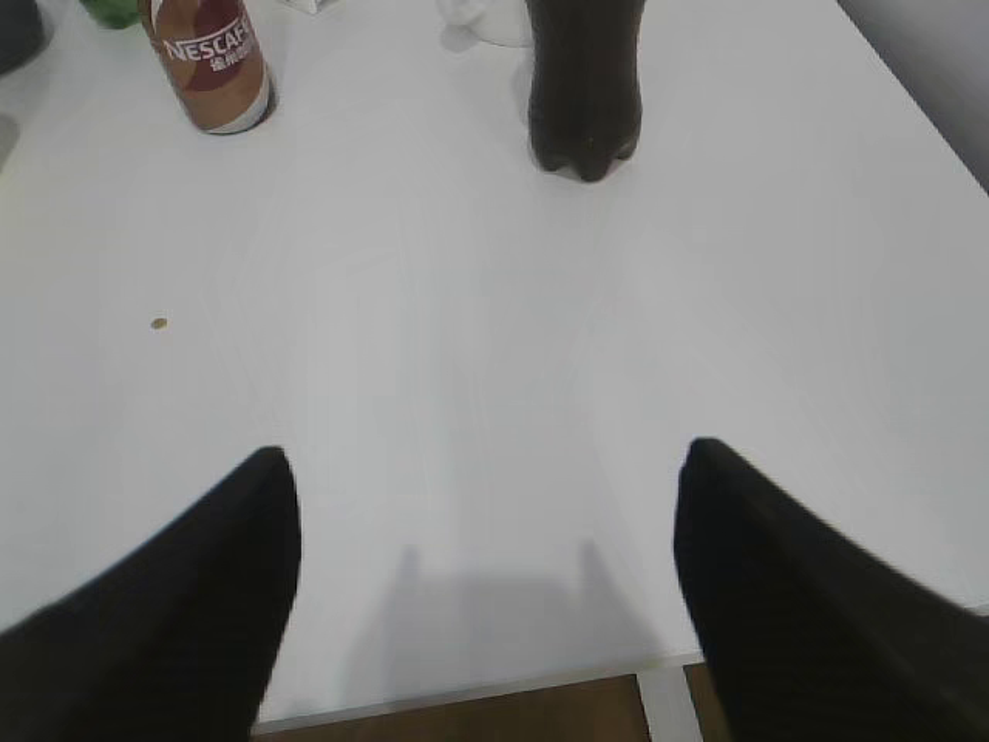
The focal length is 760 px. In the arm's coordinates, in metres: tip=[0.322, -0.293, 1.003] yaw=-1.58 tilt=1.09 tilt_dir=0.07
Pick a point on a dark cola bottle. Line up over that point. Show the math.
Dark cola bottle: pixel (584, 85)
Going straight down, the gripper lands at: (553, 711)
Offset right in the image ≈ 0.033 m
Offset up in the image ≈ 0.221 m
Image right, in the arm's axes = (cos(yaw), sin(yaw)) = (cos(-1.58), sin(-1.58)) = (-0.009, -1.000)
Image up, in the arm's axes = (-sin(yaw), cos(yaw)) = (1.000, -0.009)
Move = offset right · image right + offset up · image up = 0.033 · (-0.009, -1.000) + 0.221 · (1.000, -0.009) = (0.221, -0.035) m
Goal = tip + move = (0.322, -0.293) + (0.221, -0.035) = (0.543, -0.328) m
Distance to move = √(0.221² + (-0.035)²) = 0.224 m
Already lined up (within 0.02 m)? 0.224 ≥ 0.02, so no
